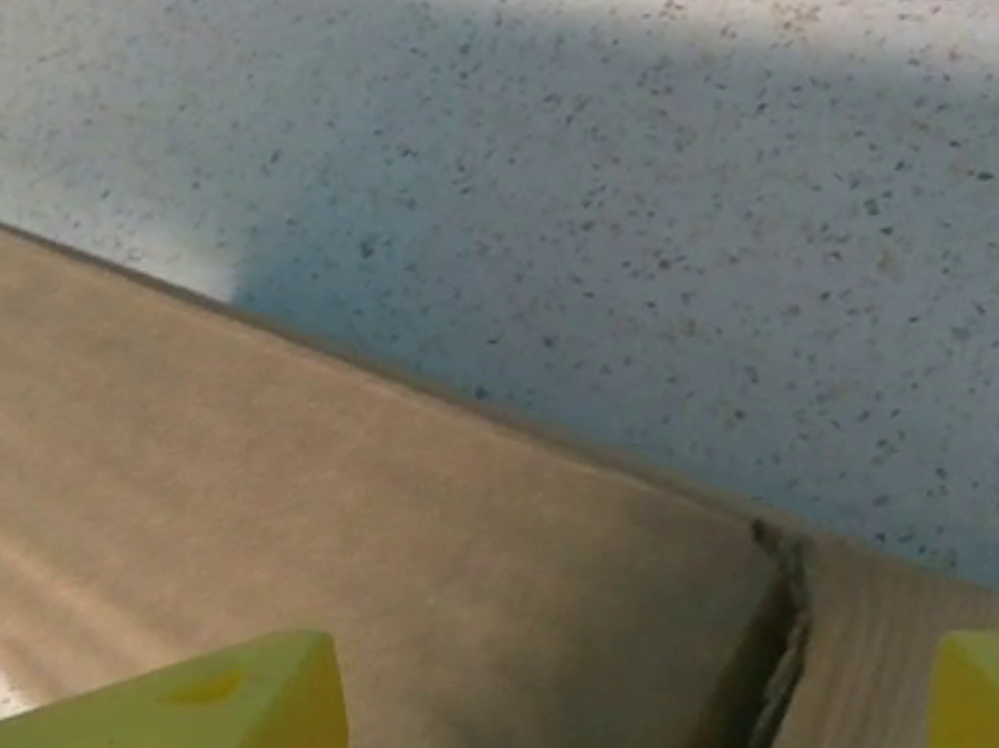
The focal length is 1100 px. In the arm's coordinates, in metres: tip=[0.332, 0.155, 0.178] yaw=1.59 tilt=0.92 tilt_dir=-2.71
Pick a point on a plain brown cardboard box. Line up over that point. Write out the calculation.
Plain brown cardboard box: at (101, 534)
Where the gripper would land: (727, 683)
Gap right in the image ~ -0.100 m
Gap up in the image ~ 0.021 m
Image right, in the arm's axes = (cos(yaw), sin(yaw)) = (cos(1.59), sin(1.59)) = (-0.019, 1.000)
Image up, in the arm's axes = (-sin(yaw), cos(yaw)) = (-1.000, -0.019)
Move = gap right * image right + gap up * image up = -0.100 * (-0.019, 1.000) + 0.021 * (-1.000, -0.019) = (-0.019, -0.100) m
New position = tip + move = (0.332, 0.155) + (-0.019, -0.100) = (0.313, 0.055) m
Distance to move = sqrt((-0.019)**2 + (-0.100)**2) = 0.102 m
Lined up before moving (within 0.02 m)? 0.102 >= 0.02, so no
